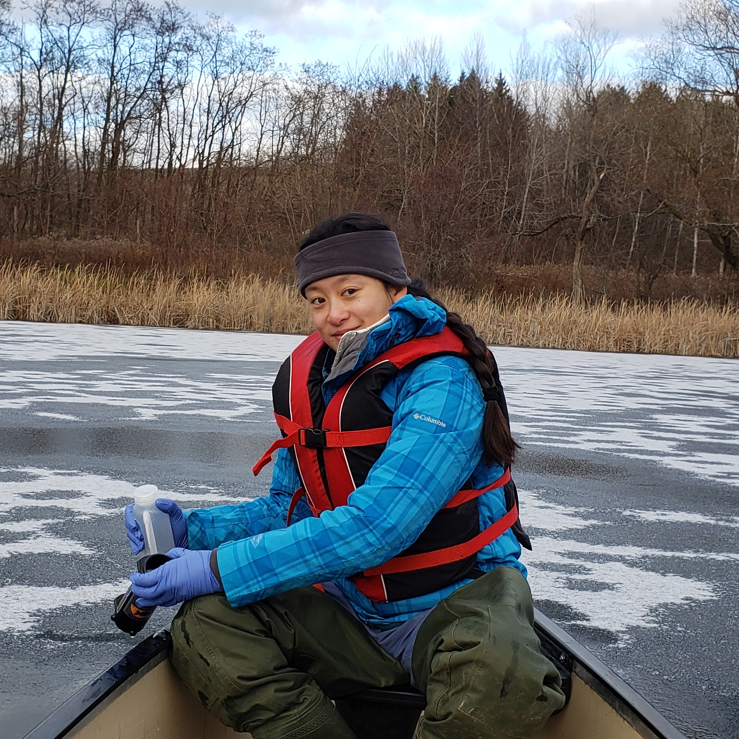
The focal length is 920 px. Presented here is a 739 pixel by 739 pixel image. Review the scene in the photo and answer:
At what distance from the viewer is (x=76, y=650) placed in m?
1.95

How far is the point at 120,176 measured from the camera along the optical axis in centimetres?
2519

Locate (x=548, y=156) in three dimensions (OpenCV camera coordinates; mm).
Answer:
(5425, -6464, 28069)

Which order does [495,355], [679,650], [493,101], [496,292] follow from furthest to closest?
[493,101]
[496,292]
[495,355]
[679,650]

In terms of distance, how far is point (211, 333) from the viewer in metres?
12.2

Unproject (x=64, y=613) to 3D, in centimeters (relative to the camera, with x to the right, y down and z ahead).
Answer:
(-71, 57, 214)

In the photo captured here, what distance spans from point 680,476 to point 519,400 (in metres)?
2.56

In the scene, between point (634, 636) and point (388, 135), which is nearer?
point (634, 636)

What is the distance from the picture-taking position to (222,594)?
1.44 m

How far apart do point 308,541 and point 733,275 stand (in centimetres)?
2165

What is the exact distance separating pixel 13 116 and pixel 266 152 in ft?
23.7

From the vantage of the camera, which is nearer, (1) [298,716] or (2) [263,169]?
(1) [298,716]

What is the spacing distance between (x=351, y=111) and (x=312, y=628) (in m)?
22.8

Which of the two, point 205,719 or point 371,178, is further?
point 371,178

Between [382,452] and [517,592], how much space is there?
300mm

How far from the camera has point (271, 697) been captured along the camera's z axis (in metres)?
1.41

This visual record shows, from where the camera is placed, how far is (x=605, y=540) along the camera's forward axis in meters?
3.05

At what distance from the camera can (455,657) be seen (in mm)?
1325

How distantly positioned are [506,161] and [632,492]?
2469 cm

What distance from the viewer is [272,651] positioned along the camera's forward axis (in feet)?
4.74

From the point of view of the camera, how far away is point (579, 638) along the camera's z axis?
2158 millimetres

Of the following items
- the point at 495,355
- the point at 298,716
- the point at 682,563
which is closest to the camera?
the point at 298,716

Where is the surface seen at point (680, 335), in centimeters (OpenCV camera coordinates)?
(433, -48, 1286)
